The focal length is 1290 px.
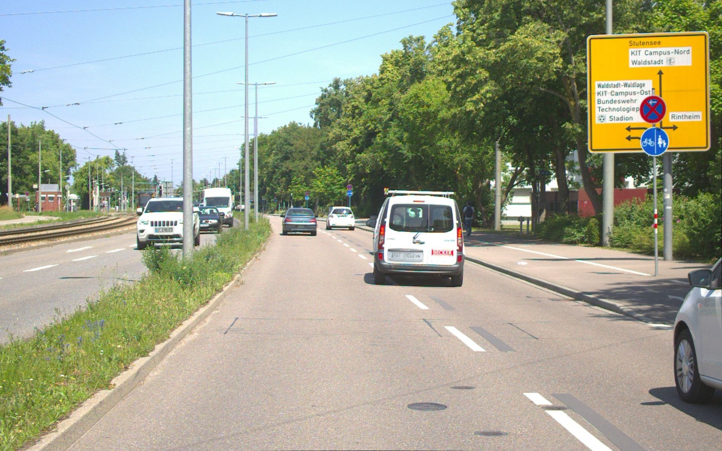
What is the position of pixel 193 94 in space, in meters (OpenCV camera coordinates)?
(-2.78, -2.12, 21.72)

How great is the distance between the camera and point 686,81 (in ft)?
106

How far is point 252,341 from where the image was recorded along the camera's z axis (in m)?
13.7

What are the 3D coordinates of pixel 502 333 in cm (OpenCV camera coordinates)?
(171, 132, 1529)

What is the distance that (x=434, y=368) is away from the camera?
11771mm

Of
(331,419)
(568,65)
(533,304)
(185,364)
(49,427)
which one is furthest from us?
(568,65)

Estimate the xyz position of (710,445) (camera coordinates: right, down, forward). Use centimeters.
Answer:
(221, 140, 808)

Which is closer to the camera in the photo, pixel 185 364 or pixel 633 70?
pixel 185 364

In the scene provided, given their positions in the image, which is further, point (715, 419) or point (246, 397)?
point (246, 397)

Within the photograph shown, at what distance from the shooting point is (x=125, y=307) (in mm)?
15244

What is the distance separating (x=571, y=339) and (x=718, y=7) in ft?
164

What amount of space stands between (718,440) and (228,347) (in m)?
6.08

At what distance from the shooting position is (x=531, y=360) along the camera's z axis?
1257 cm

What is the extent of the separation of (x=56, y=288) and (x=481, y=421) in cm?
1408

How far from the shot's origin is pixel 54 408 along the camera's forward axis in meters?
8.27

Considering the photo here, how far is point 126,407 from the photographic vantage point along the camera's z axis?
9.39 meters

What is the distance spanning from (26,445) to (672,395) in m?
5.38

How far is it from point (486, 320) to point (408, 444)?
9.24 metres

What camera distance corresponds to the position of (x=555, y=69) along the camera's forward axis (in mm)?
43854

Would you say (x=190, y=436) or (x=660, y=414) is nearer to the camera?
(x=190, y=436)

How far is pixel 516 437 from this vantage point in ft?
27.6

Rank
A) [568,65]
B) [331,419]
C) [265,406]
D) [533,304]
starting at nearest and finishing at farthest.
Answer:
[331,419]
[265,406]
[533,304]
[568,65]

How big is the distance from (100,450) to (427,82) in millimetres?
70226
